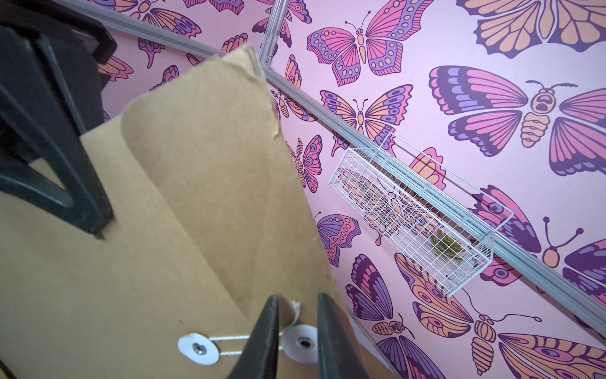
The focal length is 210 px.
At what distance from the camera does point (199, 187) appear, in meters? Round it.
0.08 m
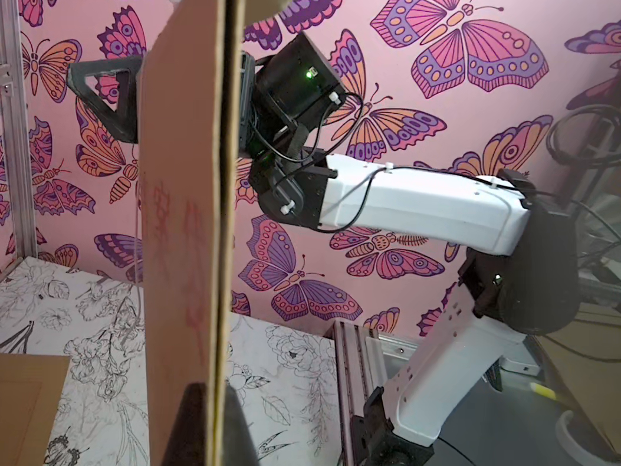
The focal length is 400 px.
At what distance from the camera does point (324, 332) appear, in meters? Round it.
0.94 m
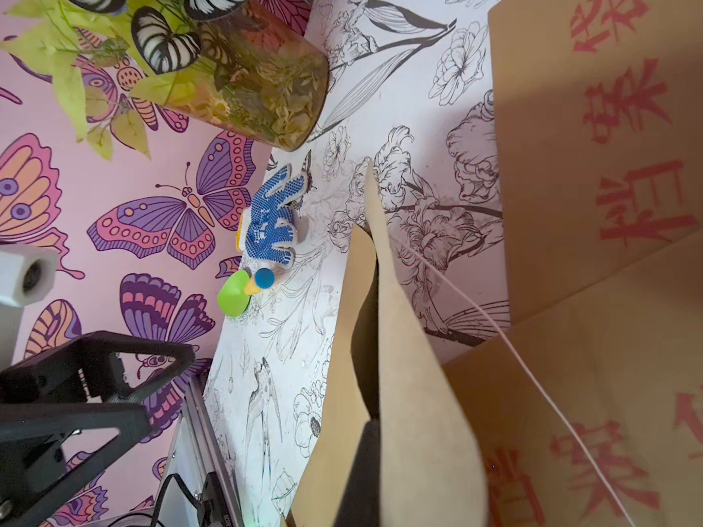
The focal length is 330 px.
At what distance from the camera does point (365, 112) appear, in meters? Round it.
0.37 m
